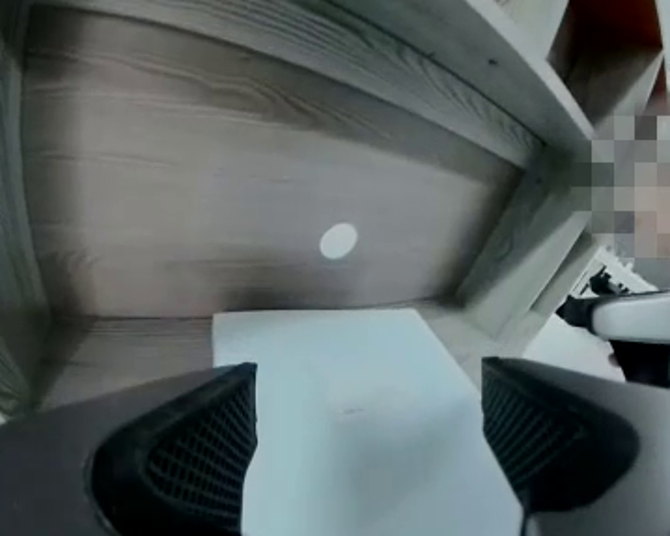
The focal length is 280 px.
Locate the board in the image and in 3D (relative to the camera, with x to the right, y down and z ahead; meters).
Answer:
[362,469], at (0.017, 0.144, 0.182)

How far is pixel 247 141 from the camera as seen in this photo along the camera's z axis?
21.9 cm

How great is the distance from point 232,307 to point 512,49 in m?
0.350

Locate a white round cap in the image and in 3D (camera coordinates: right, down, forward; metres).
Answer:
(338, 243), at (0.004, -0.029, 0.334)

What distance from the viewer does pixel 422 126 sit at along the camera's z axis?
271mm

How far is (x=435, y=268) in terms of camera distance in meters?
0.454

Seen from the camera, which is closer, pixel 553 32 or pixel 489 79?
pixel 553 32

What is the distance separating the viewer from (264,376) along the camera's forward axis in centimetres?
22.3

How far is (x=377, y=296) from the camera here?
433mm

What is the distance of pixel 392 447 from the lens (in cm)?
20.2

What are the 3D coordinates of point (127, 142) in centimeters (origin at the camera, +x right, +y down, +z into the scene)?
(-16.2, -9.0, 18.0)

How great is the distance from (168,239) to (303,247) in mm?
138

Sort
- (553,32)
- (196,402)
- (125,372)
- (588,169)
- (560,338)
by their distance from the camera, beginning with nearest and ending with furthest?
(196,402)
(553,32)
(125,372)
(588,169)
(560,338)

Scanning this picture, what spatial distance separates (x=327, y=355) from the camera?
26.0 centimetres

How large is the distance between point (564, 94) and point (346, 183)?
21.5 cm

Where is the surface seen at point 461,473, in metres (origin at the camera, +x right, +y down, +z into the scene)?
(0.097, 0.170, 0.192)

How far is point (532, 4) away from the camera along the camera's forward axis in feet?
0.348

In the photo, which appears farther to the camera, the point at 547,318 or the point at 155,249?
the point at 547,318

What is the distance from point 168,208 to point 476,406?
347 mm
